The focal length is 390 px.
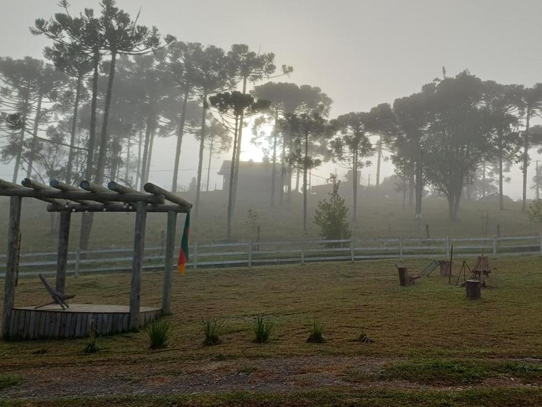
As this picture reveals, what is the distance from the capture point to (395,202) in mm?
58530

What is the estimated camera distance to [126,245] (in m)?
27.9

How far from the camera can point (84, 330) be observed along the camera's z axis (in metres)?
8.56

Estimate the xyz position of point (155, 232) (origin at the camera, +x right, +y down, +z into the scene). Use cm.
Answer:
(-874, 229, 3185)

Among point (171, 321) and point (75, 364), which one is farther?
point (171, 321)

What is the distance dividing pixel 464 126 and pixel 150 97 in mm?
35834

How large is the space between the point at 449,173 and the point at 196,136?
30.1 metres

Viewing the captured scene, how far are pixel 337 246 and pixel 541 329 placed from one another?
55.2 feet

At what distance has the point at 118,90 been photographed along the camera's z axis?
47.7m

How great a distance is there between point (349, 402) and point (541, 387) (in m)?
2.35

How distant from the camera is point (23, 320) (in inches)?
341

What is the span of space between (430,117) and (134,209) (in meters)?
40.5

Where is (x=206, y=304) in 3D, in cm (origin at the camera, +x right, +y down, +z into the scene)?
(-184, 298, 1187)

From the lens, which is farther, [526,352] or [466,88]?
[466,88]

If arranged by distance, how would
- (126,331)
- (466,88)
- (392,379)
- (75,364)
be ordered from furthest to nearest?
1. (466,88)
2. (126,331)
3. (75,364)
4. (392,379)

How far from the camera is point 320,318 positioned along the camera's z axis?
9.03 meters

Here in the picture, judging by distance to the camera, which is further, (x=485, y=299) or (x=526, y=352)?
(x=485, y=299)

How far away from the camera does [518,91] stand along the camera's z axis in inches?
1715

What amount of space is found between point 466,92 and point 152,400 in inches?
1803

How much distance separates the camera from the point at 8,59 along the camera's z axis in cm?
4185

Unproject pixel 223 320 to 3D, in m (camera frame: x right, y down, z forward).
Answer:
(-1.07, 2.76, 9.43)

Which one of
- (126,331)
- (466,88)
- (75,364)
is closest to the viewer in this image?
(75,364)

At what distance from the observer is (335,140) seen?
38.9 m
